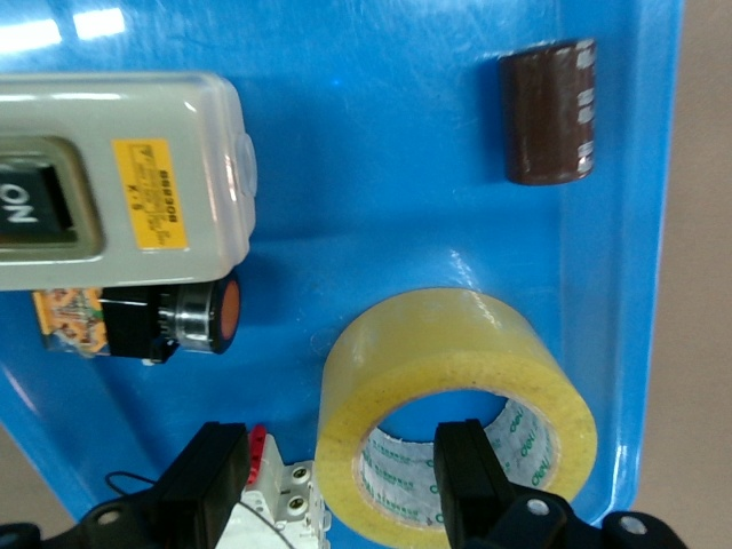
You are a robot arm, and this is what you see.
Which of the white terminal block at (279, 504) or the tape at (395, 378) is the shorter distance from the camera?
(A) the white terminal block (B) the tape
B
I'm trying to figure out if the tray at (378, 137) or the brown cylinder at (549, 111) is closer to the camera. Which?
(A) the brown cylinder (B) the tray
A
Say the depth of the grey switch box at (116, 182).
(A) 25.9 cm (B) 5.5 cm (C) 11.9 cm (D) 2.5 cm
C
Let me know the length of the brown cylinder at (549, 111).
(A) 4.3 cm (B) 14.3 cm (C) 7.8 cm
A
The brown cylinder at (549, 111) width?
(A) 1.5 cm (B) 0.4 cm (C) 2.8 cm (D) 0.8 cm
C
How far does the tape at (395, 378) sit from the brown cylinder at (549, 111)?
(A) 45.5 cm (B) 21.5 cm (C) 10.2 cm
C
